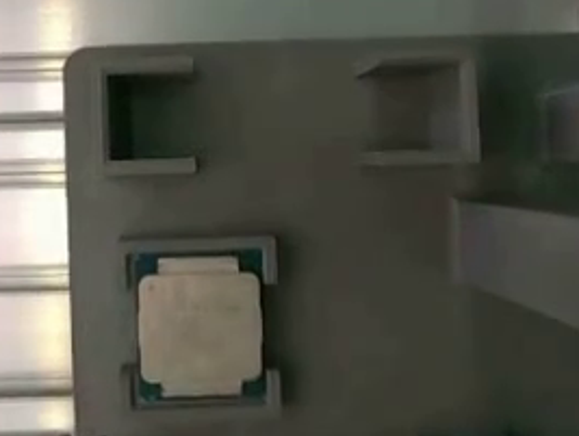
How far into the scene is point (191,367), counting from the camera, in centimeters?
Its depth is about 30.2 centimeters.
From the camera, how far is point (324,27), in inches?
It's roughly 12.5 inches from the lens.
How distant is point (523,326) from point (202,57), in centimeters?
About 15.4 centimeters apart.
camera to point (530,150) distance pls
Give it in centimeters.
32.5 centimeters.
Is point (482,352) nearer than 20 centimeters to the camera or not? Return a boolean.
false
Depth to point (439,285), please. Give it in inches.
12.8 inches, roughly.
